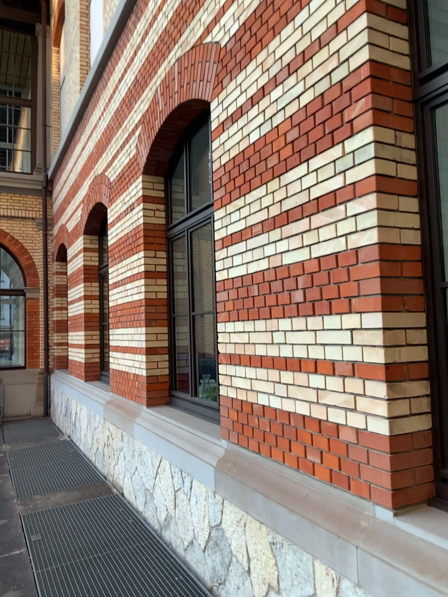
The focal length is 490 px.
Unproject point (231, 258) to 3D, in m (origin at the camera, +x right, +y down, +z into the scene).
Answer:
(0.05, -0.21, 3.18)

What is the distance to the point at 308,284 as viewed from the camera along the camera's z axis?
7.99 ft

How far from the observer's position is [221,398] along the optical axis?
3.30 metres

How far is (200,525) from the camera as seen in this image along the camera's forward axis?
3367mm

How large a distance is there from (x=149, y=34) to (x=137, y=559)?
14.8 feet

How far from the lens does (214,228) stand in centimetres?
340

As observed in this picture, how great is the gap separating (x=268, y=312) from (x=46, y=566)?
250 cm

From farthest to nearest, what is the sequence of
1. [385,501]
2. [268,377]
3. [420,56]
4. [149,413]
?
[149,413], [268,377], [420,56], [385,501]

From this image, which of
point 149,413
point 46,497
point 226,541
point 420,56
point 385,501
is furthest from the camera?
point 46,497

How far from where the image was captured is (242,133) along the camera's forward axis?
3.06 metres

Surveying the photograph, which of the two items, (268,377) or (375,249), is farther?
(268,377)

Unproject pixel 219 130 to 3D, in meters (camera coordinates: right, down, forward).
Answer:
(-0.03, -1.11, 3.39)

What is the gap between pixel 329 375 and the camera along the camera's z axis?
229 centimetres

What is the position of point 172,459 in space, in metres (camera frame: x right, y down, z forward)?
(-0.39, 1.31, 3.86)

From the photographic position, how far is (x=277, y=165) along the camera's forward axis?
106 inches

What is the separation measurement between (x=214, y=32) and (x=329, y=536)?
3184mm

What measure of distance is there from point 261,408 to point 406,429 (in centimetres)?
97

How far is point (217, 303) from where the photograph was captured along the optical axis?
337 centimetres

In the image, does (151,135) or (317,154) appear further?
(151,135)

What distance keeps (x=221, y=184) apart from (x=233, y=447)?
1710mm

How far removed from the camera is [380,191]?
2080mm

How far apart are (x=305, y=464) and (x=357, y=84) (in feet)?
5.91

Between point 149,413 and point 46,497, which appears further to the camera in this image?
point 46,497
